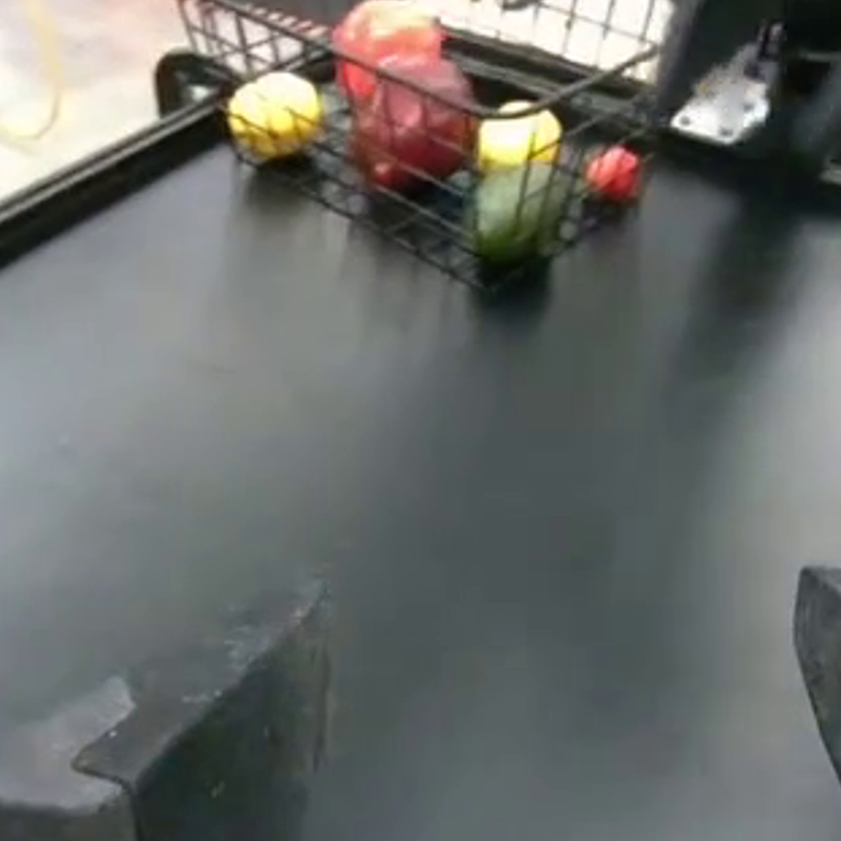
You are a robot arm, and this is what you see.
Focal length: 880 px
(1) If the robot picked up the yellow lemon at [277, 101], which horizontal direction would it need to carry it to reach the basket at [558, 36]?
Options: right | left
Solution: right
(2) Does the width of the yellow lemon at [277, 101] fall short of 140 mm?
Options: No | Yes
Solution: Yes
